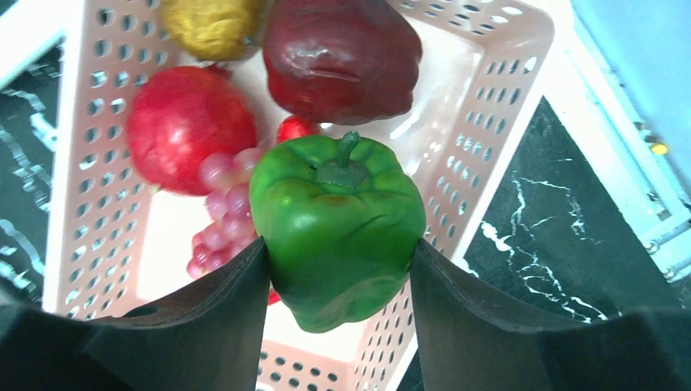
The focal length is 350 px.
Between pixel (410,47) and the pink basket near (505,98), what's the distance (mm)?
55 mm.
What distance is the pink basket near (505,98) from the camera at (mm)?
176 mm.
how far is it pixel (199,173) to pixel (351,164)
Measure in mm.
100 mm.
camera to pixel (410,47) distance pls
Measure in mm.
184 mm.
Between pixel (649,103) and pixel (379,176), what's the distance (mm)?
228 mm.
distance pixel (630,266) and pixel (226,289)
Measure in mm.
310 mm.
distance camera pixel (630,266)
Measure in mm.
270 mm.
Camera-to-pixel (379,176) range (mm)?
136 mm.
